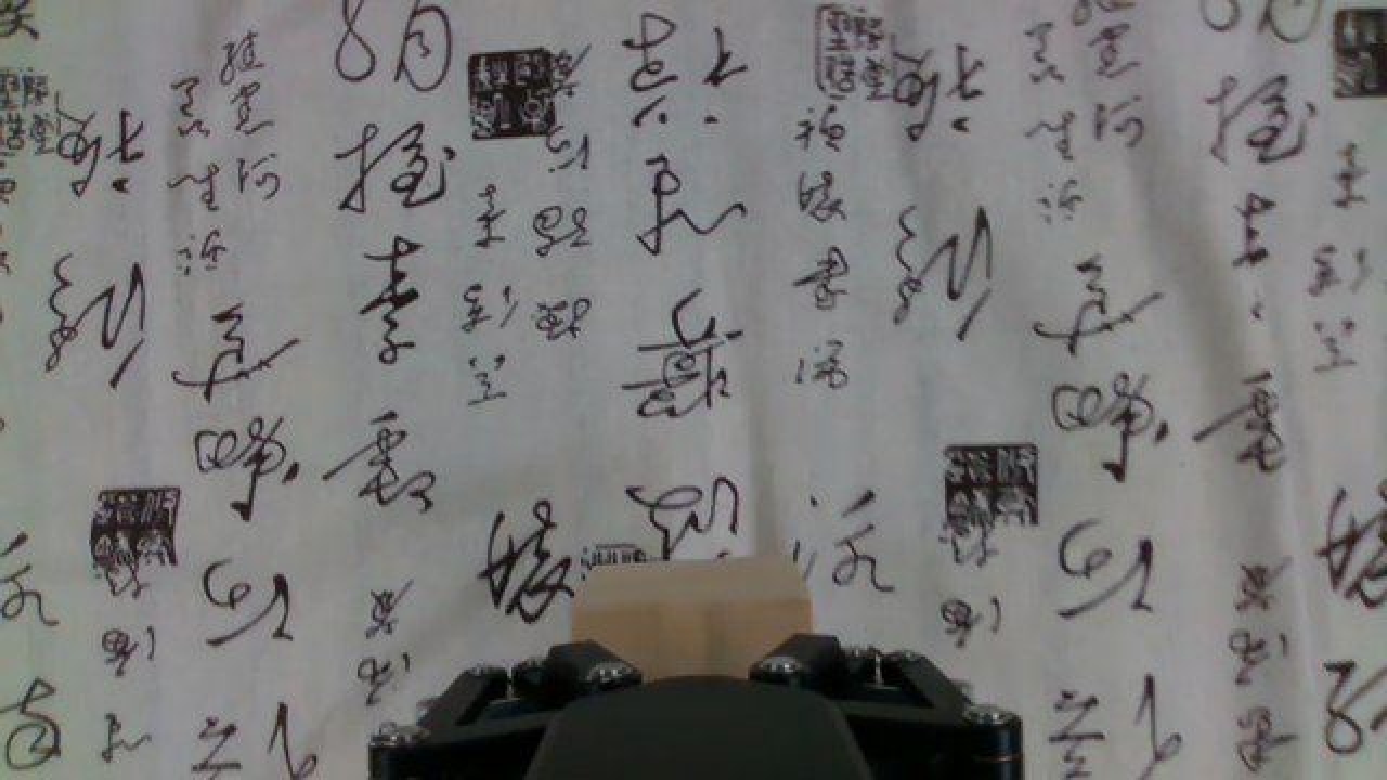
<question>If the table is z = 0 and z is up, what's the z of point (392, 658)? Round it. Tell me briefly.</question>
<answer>Point (392, 658) is 0 inches above the table.</answer>
